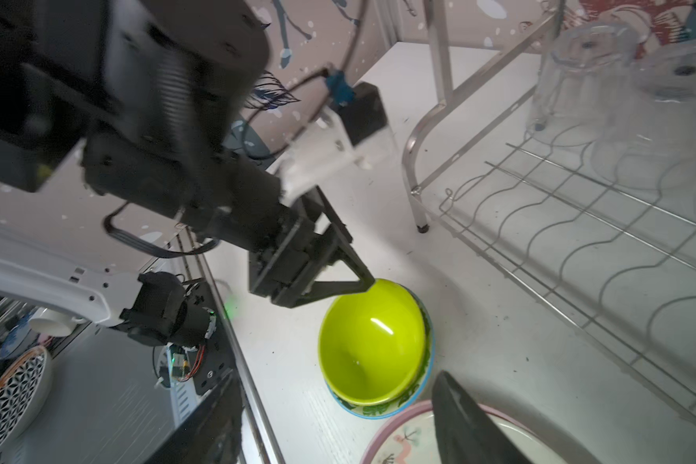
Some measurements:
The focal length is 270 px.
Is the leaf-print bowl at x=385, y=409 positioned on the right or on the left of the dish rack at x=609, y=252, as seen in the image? left
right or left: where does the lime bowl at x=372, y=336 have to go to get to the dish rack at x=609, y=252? right
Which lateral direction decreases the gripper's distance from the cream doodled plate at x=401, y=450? right
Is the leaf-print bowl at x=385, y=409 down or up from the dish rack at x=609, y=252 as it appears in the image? down
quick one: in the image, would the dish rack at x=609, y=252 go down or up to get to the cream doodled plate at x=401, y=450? down
